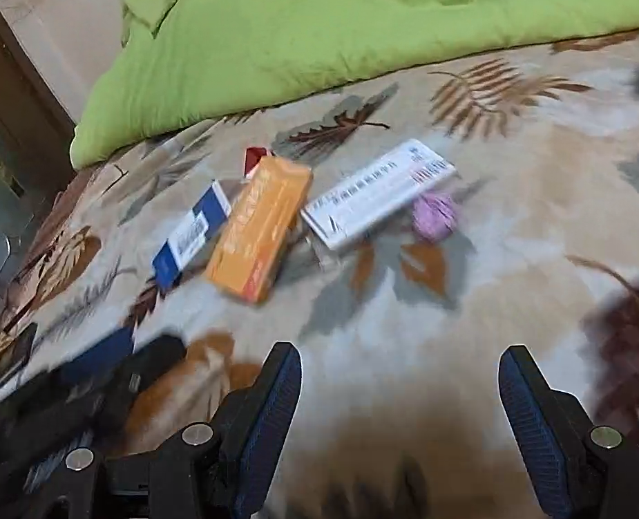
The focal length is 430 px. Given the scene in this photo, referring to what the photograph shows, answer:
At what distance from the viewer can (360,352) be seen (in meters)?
0.239

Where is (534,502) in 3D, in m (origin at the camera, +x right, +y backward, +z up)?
(0.085, -0.141, -0.105)

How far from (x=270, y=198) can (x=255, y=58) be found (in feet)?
1.048

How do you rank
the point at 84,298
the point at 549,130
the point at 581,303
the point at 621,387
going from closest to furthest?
the point at 621,387
the point at 581,303
the point at 549,130
the point at 84,298

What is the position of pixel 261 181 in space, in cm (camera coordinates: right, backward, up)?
(-4.4, -31.2, 5.7)

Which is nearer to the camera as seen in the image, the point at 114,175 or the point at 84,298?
the point at 84,298

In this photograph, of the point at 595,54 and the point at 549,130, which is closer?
the point at 549,130

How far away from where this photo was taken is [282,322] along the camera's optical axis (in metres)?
0.285

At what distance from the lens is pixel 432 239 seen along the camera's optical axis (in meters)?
0.269

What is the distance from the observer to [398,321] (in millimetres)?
241

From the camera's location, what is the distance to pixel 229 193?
0.329m

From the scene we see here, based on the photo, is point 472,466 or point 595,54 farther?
point 595,54

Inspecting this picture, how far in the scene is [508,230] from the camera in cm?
23.7

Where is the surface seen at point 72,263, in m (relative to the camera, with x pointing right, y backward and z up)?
(-0.351, -0.524, -0.009)

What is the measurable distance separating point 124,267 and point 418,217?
0.312m

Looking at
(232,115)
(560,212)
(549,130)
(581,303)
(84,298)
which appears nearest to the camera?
(581,303)

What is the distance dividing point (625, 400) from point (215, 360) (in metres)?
0.253

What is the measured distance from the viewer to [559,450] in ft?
0.222

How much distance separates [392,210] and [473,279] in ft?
0.262

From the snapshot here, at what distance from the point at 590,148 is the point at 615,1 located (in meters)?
0.247

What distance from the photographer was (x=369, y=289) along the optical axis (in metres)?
0.269

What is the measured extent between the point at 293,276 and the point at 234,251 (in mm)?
47

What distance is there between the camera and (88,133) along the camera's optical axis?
0.702 metres
